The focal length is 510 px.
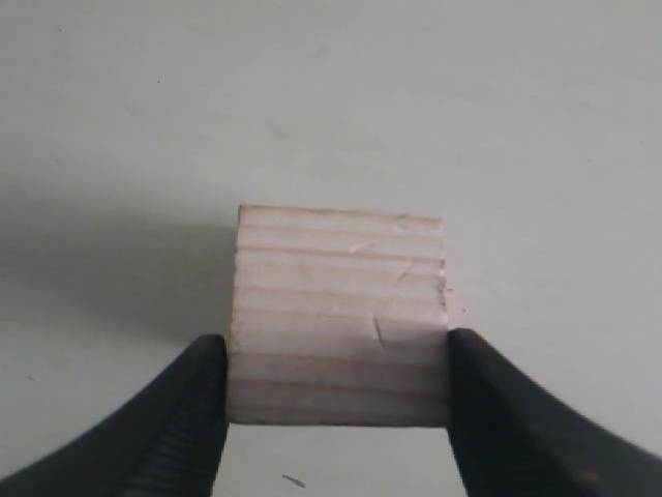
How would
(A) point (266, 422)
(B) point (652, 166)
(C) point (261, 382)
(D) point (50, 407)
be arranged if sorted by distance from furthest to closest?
1. (B) point (652, 166)
2. (D) point (50, 407)
3. (C) point (261, 382)
4. (A) point (266, 422)

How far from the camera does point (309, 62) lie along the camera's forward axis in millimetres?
334

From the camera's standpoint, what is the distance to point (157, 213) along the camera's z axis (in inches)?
12.41

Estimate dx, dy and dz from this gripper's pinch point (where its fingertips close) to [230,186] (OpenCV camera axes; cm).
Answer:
(-6.4, -6.0, 19.9)

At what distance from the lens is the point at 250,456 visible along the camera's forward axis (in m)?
0.07

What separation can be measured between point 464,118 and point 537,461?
28.3cm

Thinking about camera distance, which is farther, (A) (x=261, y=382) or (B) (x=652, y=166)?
(B) (x=652, y=166)

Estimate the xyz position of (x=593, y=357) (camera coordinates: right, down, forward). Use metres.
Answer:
(0.157, 0.077, 0.306)

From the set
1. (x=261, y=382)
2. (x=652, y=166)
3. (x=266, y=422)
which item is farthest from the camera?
(x=652, y=166)

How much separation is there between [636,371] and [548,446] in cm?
28.4

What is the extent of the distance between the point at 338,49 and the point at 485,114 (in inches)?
4.11

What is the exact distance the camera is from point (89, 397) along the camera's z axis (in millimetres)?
299

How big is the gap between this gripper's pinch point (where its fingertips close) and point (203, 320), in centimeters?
20.2

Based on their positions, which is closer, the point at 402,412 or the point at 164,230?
the point at 402,412

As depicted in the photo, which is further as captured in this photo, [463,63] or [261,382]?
[463,63]

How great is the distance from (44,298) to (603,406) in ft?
1.10

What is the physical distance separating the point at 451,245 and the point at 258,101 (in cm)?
15.3

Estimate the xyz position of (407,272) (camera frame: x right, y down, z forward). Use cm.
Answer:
(1.7, 1.0, 11.2)

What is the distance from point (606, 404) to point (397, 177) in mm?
181

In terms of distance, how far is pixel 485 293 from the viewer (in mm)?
312

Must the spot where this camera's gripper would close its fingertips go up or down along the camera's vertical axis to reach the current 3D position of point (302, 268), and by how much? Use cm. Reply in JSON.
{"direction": "up", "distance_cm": 2.5}

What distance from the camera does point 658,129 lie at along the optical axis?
330mm

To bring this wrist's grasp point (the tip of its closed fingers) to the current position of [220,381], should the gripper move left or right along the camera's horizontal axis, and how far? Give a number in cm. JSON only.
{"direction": "left", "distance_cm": 2.4}

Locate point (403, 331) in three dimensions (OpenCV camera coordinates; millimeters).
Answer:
(16, 22, 109)

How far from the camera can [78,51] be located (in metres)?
0.33

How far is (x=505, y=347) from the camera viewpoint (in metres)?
0.31

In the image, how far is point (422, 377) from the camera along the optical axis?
107 mm
